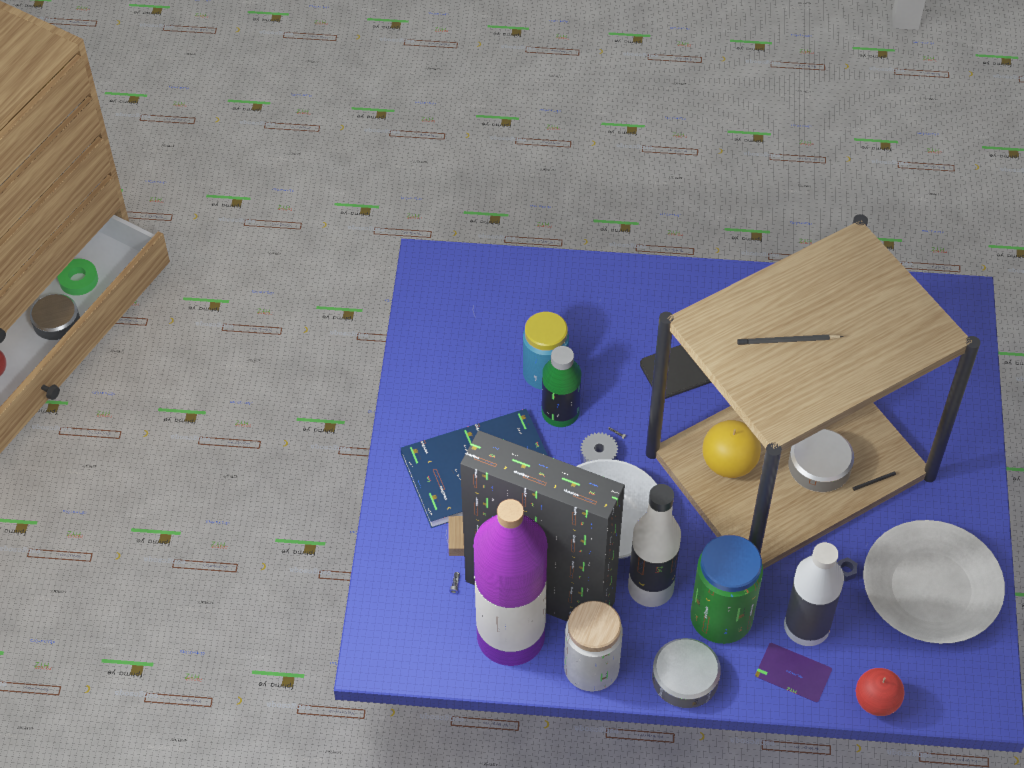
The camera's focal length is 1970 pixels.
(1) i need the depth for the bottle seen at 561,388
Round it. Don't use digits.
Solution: Two hundred sixty-five centimetres
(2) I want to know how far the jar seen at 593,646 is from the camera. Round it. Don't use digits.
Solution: Two hundred forty centimetres
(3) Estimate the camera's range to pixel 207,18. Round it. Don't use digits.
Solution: Four hundred three centimetres
